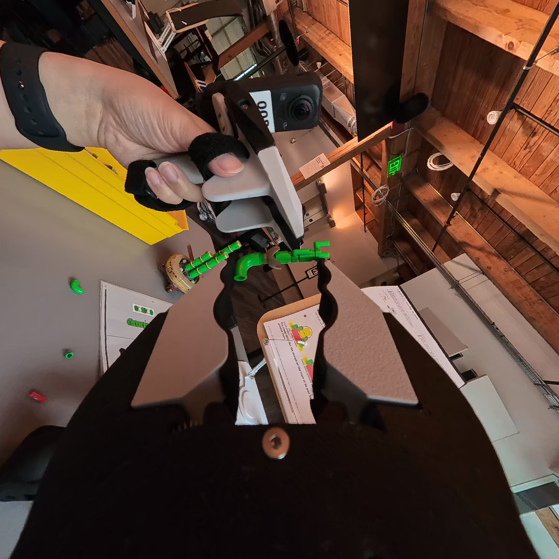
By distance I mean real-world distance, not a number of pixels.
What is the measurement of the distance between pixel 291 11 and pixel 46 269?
24.213 feet

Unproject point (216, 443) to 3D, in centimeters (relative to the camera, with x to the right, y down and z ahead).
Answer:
(-1.4, 3.5, 5.0)

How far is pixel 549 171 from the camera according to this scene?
7.653 feet

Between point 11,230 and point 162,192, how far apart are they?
279 mm

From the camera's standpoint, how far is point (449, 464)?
0.05m

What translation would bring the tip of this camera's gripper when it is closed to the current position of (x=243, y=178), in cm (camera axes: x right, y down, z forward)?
(-2.3, -5.7, 1.1)

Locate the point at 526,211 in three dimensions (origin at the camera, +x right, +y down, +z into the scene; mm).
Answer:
(2606, -716, 2471)

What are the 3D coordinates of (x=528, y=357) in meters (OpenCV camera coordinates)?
(3.659, 1.145, 3.449)

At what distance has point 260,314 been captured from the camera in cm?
331.4

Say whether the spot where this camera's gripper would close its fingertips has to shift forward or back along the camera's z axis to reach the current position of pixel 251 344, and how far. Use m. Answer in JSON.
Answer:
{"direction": "forward", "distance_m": 2.441}

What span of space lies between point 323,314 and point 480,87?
3876 millimetres

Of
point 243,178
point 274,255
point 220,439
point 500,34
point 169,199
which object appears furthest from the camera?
point 500,34

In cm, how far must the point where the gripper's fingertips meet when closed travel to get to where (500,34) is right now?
317.9

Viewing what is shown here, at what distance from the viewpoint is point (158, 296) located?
1.616 feet

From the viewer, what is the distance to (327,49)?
4433mm

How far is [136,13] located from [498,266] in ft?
15.79

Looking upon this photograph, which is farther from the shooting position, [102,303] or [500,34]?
[500,34]

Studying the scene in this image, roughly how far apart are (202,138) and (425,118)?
4297 millimetres

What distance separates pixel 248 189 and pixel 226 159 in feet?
0.08

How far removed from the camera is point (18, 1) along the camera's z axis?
1.22m

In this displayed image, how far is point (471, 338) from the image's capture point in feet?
12.48

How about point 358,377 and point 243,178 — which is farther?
point 243,178

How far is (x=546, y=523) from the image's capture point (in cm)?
270.0

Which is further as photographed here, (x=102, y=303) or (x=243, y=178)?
(x=102, y=303)

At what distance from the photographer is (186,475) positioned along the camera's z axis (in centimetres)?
4.6

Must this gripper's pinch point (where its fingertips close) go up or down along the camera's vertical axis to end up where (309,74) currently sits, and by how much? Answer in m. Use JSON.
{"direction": "up", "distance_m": 0.179}

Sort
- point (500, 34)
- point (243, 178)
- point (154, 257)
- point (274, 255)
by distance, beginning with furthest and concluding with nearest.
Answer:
point (500, 34)
point (154, 257)
point (243, 178)
point (274, 255)
